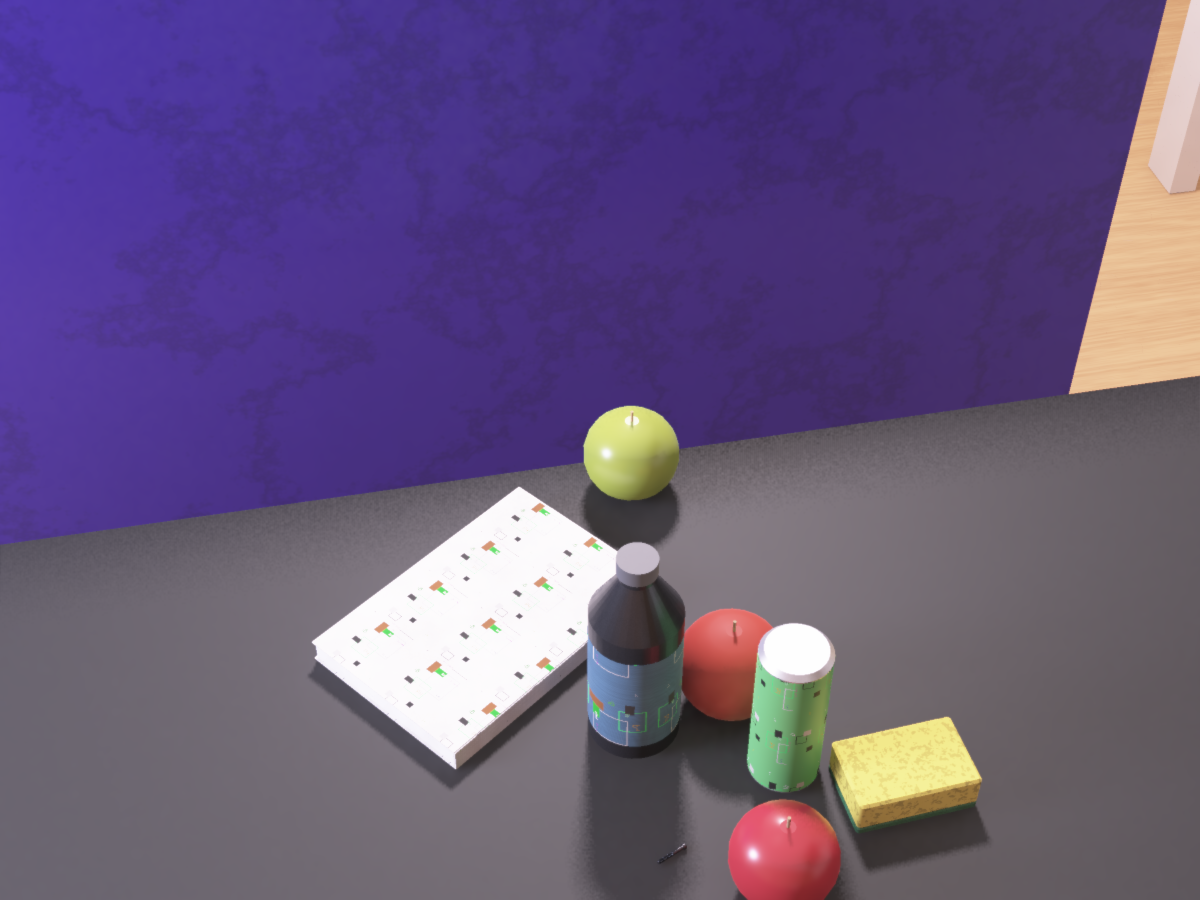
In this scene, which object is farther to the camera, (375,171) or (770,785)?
(375,171)

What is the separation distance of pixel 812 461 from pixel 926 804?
0.38 m

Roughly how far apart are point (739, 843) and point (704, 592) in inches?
11.09

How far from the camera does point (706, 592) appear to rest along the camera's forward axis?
1.42 m

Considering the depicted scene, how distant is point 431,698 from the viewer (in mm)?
1318

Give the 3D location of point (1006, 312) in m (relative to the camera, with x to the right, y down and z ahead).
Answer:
(0.442, -0.150, 1.910)

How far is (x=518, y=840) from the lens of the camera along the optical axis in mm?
1251

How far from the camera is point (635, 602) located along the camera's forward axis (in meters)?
1.21

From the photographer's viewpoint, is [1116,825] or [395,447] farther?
[395,447]

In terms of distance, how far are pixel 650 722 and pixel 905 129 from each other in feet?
2.37

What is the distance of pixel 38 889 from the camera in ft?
4.01

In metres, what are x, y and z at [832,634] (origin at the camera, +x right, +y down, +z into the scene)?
(0.184, 0.146, 1.390)

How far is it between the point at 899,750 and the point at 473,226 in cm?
69.1

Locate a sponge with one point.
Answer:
(904, 774)

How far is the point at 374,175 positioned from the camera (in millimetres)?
1626

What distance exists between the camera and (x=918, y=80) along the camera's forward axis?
1.68 meters

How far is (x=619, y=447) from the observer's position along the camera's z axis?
144.8 centimetres

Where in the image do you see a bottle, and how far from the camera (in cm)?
[635, 657], 122.2 cm

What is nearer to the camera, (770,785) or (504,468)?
(770,785)
